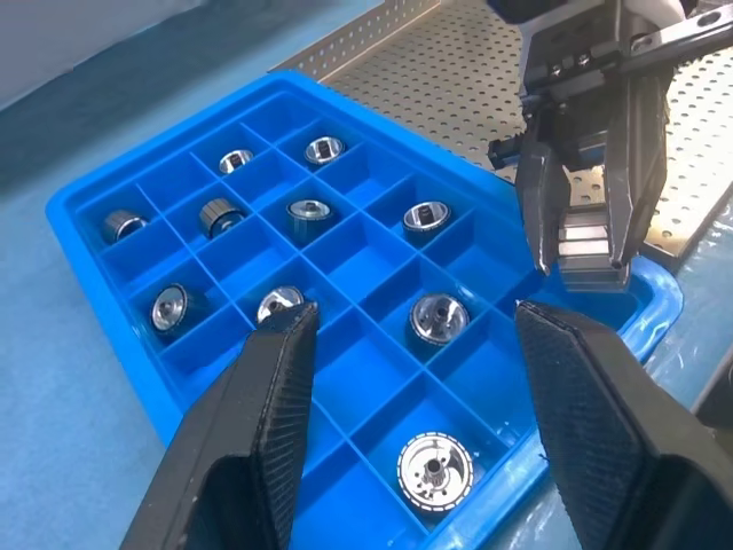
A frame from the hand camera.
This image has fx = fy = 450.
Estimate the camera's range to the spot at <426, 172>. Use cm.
roughly 31 cm

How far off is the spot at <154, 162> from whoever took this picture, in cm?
roughly 36 cm

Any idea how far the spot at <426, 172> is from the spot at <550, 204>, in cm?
roughly 14 cm

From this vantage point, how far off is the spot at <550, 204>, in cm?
roughly 17 cm

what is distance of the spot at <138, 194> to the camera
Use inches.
roughly 14 in

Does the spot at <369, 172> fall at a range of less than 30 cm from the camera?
no

